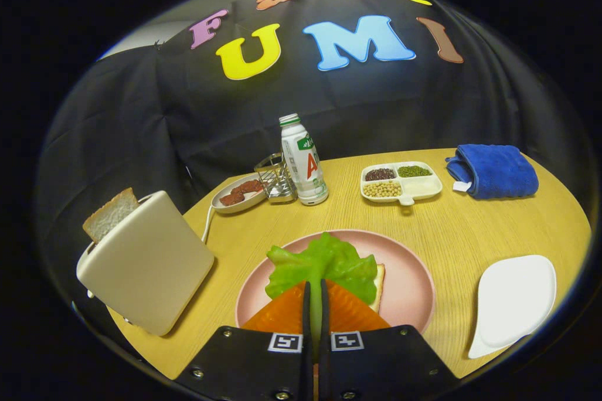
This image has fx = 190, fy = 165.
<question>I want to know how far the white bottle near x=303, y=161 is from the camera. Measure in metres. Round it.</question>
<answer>I'd say 0.35m.</answer>
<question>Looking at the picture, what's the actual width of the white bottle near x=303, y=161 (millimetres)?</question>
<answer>About 64mm.</answer>
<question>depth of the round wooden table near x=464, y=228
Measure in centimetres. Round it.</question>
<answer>Roughly 22cm from the viewpoint.</answer>
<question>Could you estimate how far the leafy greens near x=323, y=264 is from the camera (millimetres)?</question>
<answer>It's roughly 159mm from the lens.</answer>
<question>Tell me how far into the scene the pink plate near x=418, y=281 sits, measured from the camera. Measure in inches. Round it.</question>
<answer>Roughly 6in from the viewpoint.</answer>
